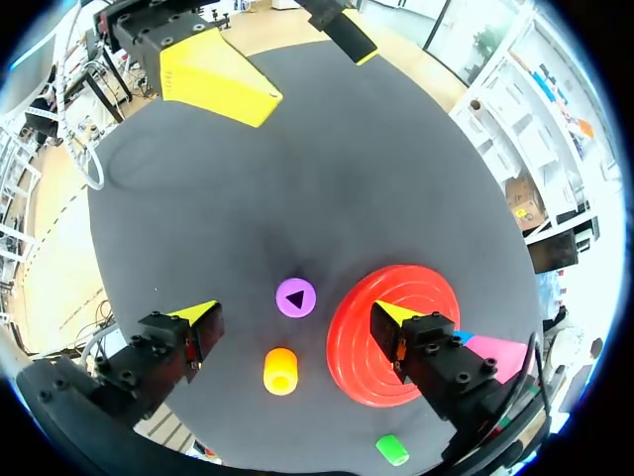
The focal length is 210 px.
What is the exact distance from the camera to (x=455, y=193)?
0.256 meters

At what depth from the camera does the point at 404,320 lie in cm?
7.6

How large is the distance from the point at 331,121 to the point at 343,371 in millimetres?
304

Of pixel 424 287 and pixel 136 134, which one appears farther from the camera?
pixel 136 134

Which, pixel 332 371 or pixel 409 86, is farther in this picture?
pixel 409 86

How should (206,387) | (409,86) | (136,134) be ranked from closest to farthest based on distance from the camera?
(206,387) < (136,134) < (409,86)

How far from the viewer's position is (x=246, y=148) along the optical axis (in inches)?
9.44

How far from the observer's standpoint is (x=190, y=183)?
0.222 m

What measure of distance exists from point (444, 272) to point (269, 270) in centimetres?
21.6

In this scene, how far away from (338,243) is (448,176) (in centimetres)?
21.7

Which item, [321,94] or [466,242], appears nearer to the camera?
[466,242]

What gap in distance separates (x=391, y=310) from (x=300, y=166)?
0.641 ft

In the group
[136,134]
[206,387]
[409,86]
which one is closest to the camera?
[206,387]

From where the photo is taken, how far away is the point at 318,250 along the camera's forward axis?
0.217 meters

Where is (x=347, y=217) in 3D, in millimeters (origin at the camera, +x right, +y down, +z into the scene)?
(47, -16, 229)

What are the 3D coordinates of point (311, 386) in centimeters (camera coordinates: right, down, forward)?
(0.7, 16.5, 17.9)

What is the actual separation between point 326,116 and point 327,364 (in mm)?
312

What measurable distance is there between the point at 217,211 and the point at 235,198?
25 mm

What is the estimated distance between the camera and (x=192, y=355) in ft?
0.222

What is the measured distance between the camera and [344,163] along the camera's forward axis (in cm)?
24.6

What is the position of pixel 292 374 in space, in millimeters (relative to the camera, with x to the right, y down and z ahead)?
(-10, 116, 141)

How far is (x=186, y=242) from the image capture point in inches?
8.08

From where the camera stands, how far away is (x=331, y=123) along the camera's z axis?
10.30 inches
